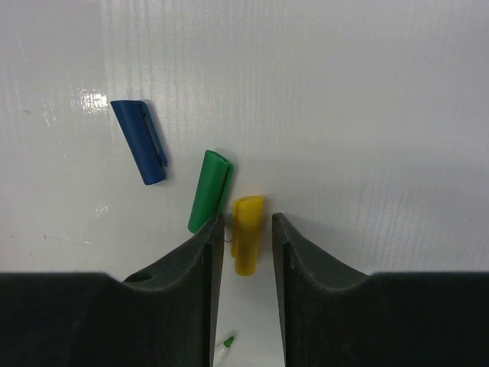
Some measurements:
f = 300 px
Is the blue cap near (133, 115) less or more of a hazard to an arm working on the left side of the view than to one on the right?
More
If this picture were projected onto a screen, which side would the blue cap near (133, 115) be on for the audience in front: left or right?
Left
